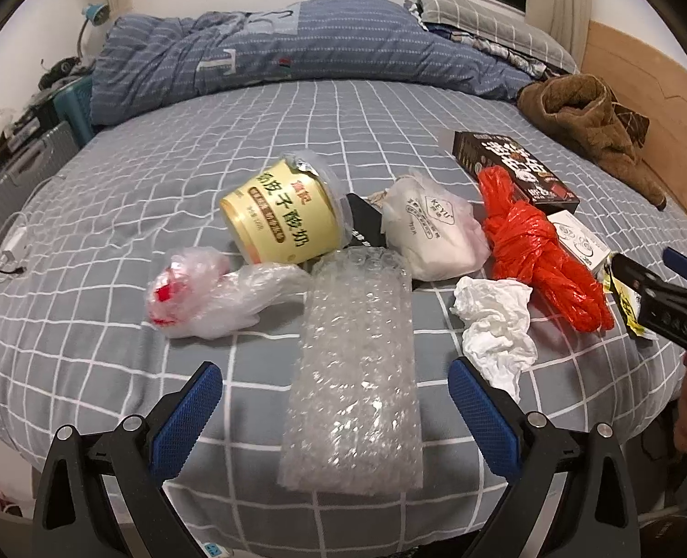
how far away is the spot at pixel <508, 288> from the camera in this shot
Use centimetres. ~16.3 cm.
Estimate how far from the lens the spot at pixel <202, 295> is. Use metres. ~0.146 m.
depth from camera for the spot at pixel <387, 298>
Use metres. ~0.158 m.
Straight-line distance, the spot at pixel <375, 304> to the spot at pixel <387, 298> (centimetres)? ~1.0 cm.
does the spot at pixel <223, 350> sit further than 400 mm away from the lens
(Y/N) N.
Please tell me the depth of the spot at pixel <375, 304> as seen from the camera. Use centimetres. ~15.3 cm.
